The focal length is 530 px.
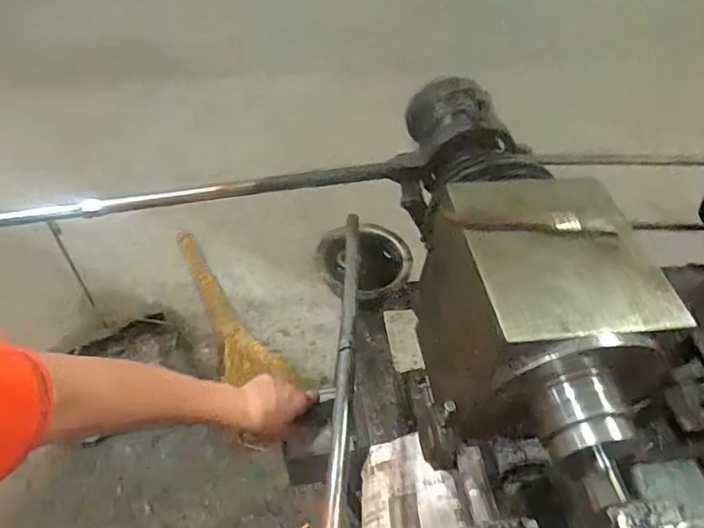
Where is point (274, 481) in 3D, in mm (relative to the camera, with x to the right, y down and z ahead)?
(-197, 551, 1354)

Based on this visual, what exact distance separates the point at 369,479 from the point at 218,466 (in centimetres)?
87.9

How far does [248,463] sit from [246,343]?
0.315 m

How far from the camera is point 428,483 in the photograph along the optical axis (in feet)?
1.886

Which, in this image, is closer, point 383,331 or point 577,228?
point 577,228

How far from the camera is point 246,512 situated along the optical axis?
1315 millimetres

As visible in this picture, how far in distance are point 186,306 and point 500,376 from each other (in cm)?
136.3

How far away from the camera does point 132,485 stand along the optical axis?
1.327m

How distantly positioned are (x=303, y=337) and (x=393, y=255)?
91.9 centimetres

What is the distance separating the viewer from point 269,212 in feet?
5.675

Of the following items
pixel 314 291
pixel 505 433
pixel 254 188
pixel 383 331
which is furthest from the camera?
pixel 314 291

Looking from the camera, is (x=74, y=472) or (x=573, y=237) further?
(x=74, y=472)

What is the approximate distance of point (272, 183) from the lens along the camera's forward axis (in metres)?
0.614

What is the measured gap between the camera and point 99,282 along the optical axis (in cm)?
162.7

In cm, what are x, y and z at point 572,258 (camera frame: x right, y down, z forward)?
(18.5, -0.5, 44.5)

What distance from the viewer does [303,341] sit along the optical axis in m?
1.625

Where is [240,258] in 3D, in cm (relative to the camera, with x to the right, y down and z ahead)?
(-37.0, -1.8, 177.6)

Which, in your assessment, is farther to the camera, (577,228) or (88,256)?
(88,256)

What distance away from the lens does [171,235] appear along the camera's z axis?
68.97 inches

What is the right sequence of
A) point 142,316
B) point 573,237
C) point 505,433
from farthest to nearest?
point 142,316, point 505,433, point 573,237

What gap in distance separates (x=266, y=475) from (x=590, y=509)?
1034mm

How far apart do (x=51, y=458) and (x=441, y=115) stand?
124.1 cm

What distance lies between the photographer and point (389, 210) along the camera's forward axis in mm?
1625
